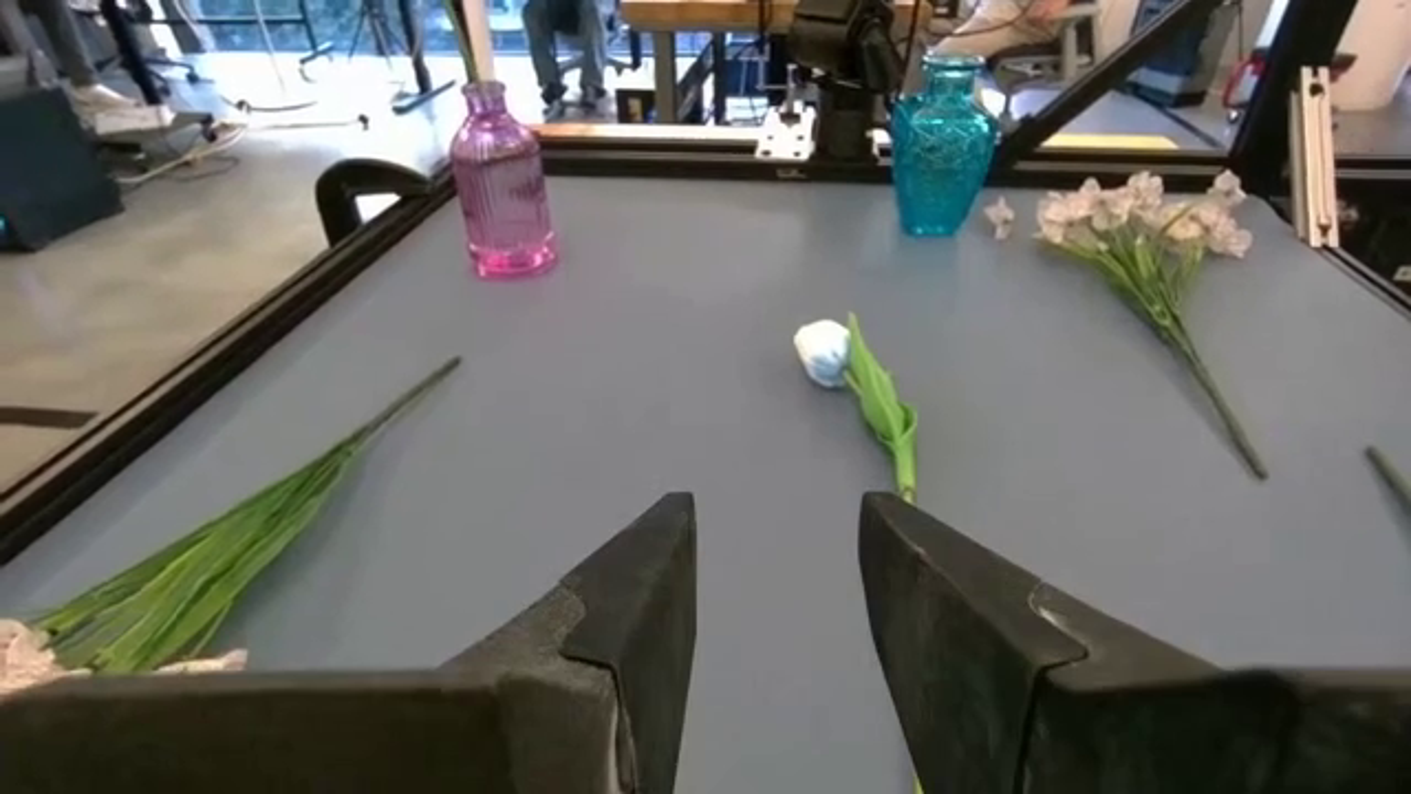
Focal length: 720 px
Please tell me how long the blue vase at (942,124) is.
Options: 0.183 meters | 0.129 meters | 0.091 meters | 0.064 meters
0.129 meters
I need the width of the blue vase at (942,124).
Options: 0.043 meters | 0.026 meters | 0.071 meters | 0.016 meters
0.071 meters
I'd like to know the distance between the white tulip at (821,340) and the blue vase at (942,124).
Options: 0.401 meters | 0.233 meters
0.233 meters
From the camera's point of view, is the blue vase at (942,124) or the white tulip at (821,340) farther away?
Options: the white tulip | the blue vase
the blue vase
